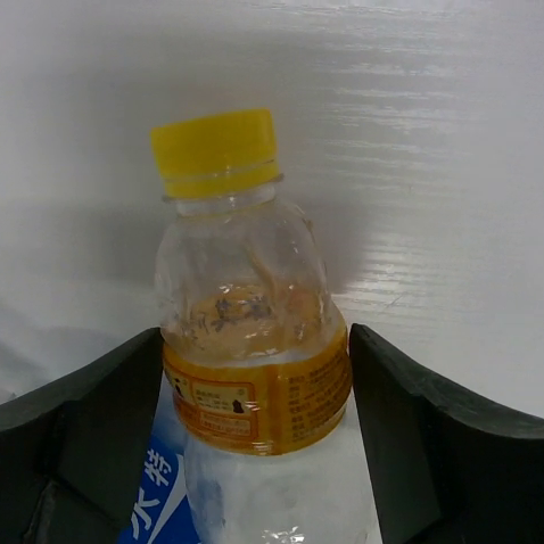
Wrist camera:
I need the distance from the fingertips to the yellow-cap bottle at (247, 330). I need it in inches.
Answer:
1.3 inches
